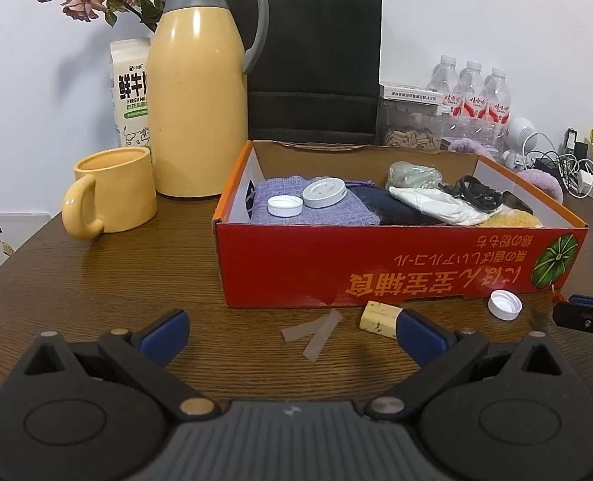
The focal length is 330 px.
The photo places the worktop at pixel (122, 290) at a depth of 242 mm.
The z-distance from the camera to the point at (287, 390) is 172 mm.
Taking depth into account, the point at (457, 204) and the worktop at pixel (122, 290) are 292 mm apart.
Looking through the camera, the point at (321, 330) is about 211 mm away.
Measured from the camera, the point at (458, 36) is 504 mm away.
